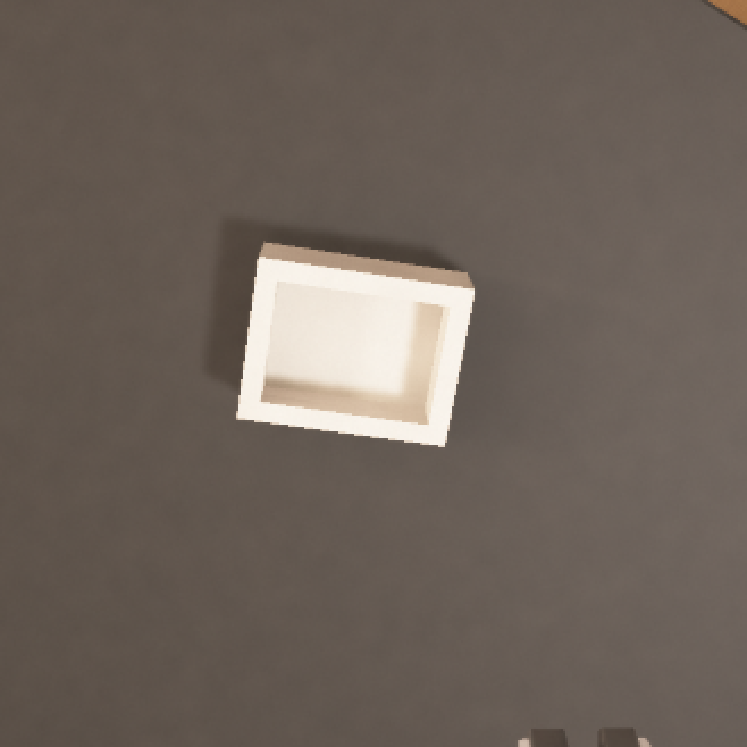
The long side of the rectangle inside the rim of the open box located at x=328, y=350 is 6.9 cm.
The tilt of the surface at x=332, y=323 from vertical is 90 degrees.
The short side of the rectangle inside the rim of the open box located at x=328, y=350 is 5.1 cm.
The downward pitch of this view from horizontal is 70 degrees.
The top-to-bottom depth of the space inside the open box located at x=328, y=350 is 1.9 cm.
